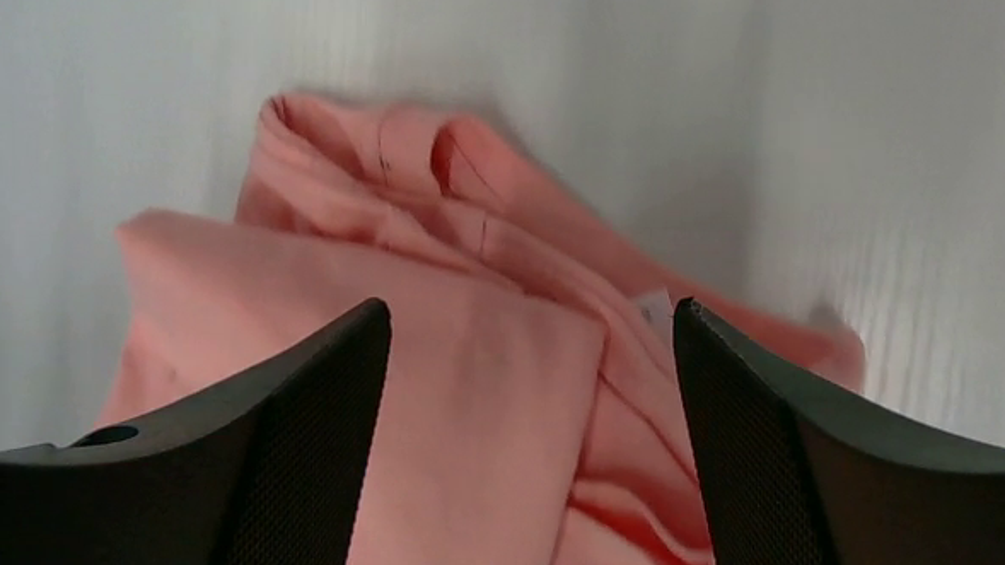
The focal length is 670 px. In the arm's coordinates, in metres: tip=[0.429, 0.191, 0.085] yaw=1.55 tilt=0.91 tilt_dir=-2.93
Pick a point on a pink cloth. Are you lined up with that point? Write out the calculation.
Pink cloth: pixel (533, 499)
Spot straight below the gripper: (590, 288)
Offset right in the picture ~ -0.018 m
Offset up in the picture ~ -0.066 m
Picture right, in the arm's axes = (cos(yaw), sin(yaw)) = (cos(1.55), sin(1.55)) = (0.021, 1.000)
Picture up, in the arm's axes = (-sin(yaw), cos(yaw)) = (-1.000, 0.021)
Move = offset right * picture right + offset up * picture up = -0.018 * (0.021, 1.000) + (-0.066) * (-1.000, 0.021) = (0.066, -0.019) m
Goal = tip + move = (0.429, 0.191) + (0.066, -0.019) = (0.495, 0.172) m
Distance to move = sqrt(0.066**2 + (-0.019)**2) = 0.069 m
Lined up (within 0.02 m)? 0.069 >= 0.02, so no
